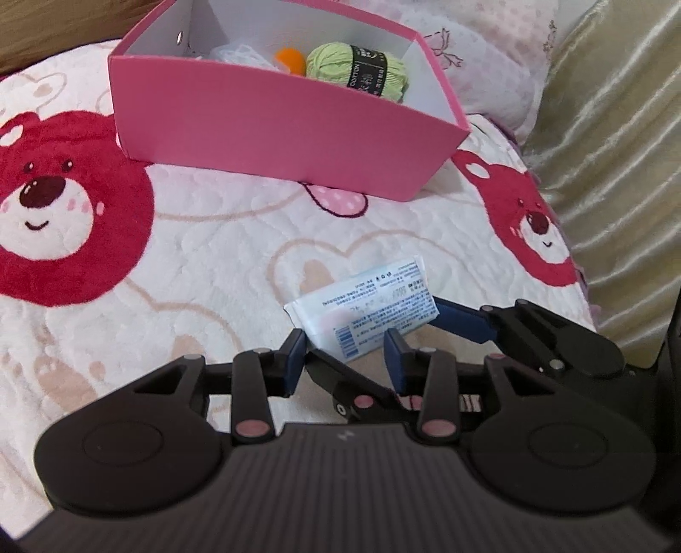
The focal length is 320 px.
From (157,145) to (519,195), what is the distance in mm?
447

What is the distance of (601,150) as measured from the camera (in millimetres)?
580

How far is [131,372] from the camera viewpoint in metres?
0.156

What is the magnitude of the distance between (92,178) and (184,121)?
0.101 meters

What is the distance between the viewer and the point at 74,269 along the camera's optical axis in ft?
0.548

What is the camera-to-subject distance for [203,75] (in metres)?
0.167

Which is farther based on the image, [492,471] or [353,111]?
[353,111]

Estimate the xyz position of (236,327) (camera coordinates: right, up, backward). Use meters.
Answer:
(-0.072, -0.043, -0.200)

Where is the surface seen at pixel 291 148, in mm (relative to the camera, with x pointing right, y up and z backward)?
(-42, 91, -241)

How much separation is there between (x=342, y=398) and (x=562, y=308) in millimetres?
353

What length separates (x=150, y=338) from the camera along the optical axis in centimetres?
17.3

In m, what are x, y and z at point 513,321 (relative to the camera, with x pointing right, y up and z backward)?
(0.095, -0.033, -0.158)

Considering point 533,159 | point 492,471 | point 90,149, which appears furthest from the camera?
point 533,159

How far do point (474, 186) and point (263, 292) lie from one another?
11.49 inches

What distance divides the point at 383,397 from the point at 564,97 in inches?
36.10

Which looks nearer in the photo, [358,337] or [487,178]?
[358,337]

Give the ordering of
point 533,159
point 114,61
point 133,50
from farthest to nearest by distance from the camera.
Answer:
point 533,159, point 133,50, point 114,61

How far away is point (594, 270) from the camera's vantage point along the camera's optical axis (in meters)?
0.564

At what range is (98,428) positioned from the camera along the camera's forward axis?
0.158ft

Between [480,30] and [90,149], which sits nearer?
[90,149]

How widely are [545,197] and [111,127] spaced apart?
3.066 ft

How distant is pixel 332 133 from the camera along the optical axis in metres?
0.230

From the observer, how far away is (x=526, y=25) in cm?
36.1
